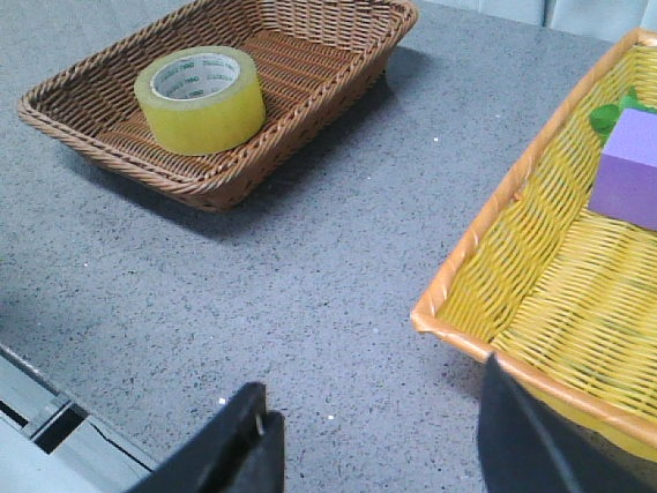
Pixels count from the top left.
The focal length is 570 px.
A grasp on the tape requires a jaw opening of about 10.3 cm.
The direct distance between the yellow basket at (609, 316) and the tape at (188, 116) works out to 37.2 cm.
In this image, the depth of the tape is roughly 49.3 cm.
